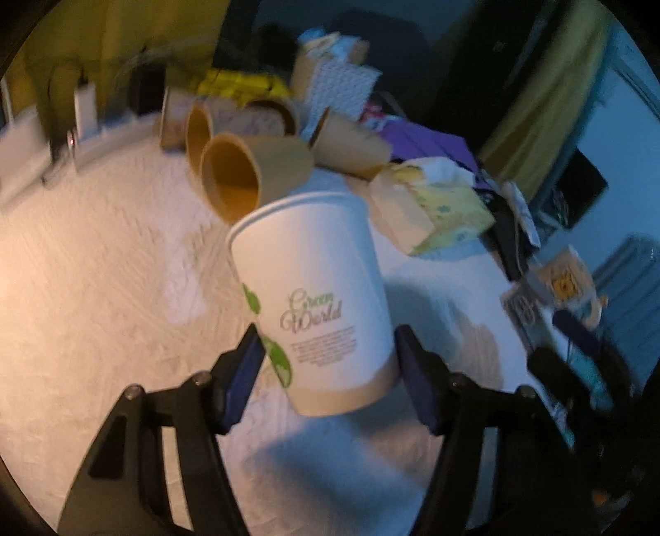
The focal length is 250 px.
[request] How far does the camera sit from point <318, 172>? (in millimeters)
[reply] 266 mm
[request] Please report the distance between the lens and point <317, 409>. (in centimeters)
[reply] 8.6 cm
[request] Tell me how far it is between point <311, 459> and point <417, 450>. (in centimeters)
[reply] 7.2 cm
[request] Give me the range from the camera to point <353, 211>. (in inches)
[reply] 3.8 in
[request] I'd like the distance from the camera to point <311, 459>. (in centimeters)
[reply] 11.0 cm
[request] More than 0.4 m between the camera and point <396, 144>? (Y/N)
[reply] N
